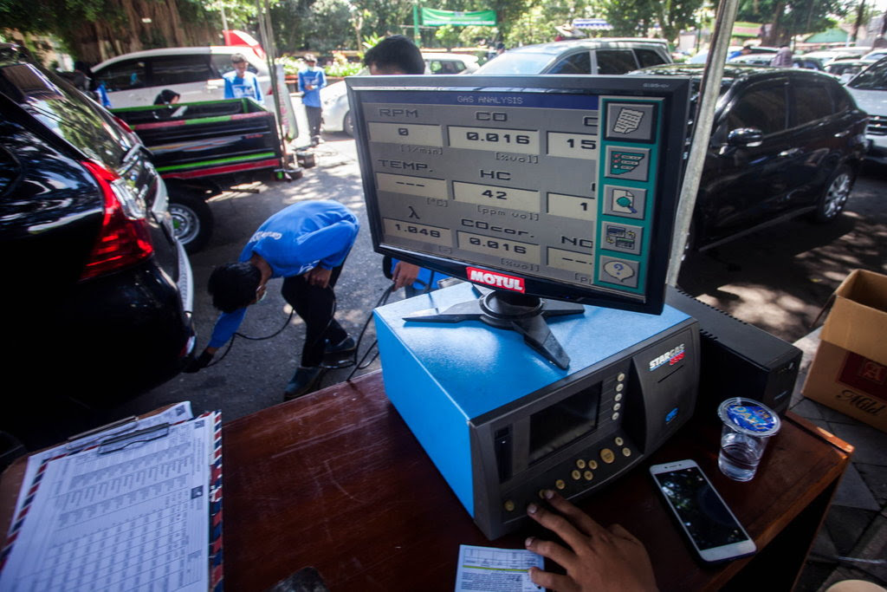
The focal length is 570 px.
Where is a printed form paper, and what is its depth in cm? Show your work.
Pixel: (84, 442)
Edge pixels: (22, 479), (189, 401)
Apparent size = √((189 - 22)² + (479 - 401)²) = 184 px
Actual size ≈ 26.3 cm
Depth = focal length · actual size / apparent size = 570 · 26.3 / 184 = 81.5 cm
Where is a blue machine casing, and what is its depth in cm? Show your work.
Pixel: (496, 371)
Edge pixels: (388, 393), (696, 336)
Apparent size = √((696 - 388)² + (393 - 336)²) = 313 px
Actual size ≈ 41.4 cm
Depth = focal length · actual size / apparent size = 570 · 41.4 / 313 = 75.4 cm
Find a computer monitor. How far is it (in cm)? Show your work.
Pixel: (527, 184)
Edge pixels: (359, 154), (673, 208)
Apparent size = √((673 - 359)² + (208 - 154)²) = 319 px
Actual size ≈ 40.4 cm
Depth = focal length · actual size / apparent size = 570 · 40.4 / 319 = 72.2 cm
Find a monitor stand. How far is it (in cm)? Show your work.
Pixel: (510, 318)
Edge pixels: (404, 318), (581, 312)
Apparent size = √((581 - 404)² + (318 - 312)²) = 177 px
Actual size ≈ 25.5 cm
Depth = focal length · actual size / apparent size = 570 · 25.5 / 177 = 82.1 cm
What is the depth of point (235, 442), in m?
0.855
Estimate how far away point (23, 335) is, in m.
1.212
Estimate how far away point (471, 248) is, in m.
0.820
